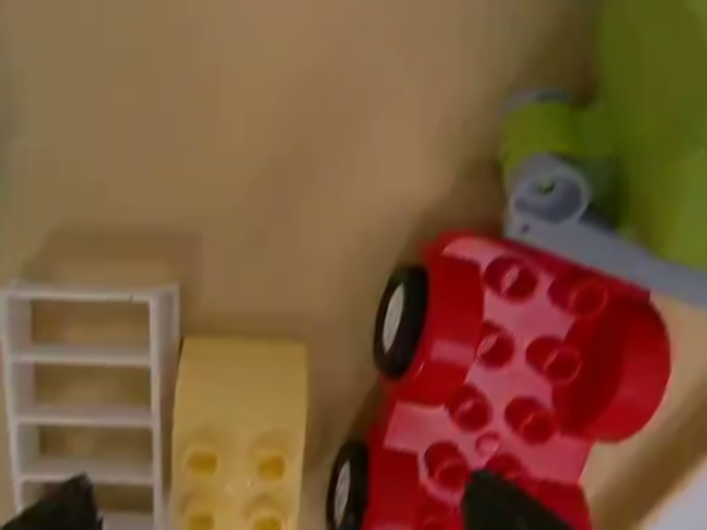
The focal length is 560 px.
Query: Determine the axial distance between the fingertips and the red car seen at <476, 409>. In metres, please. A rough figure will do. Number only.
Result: 0.04
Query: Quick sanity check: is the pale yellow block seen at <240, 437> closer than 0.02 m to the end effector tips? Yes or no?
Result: No.
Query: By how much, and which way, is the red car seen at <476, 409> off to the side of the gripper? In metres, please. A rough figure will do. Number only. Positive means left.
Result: -0.05
